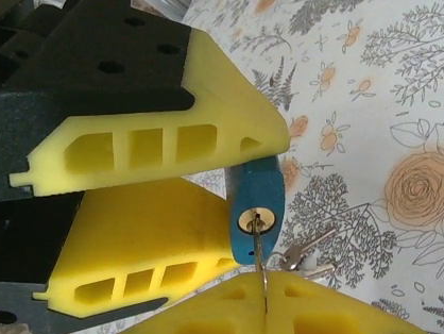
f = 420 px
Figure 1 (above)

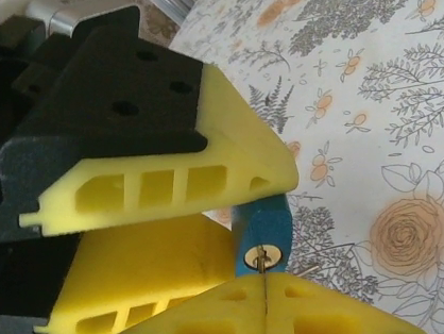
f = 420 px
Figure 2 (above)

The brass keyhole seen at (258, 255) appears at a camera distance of 4.5 in.
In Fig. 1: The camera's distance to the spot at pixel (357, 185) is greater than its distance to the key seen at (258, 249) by 4.2 in.
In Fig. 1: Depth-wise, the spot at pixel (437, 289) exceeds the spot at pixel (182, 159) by 2.6 in.
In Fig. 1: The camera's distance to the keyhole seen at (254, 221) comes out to 4.6 in.
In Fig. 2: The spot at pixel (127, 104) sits 3.6 in from the camera.
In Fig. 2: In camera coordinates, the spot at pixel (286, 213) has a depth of 4.3 in.
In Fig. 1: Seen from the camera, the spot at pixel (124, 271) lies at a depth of 4.6 in.
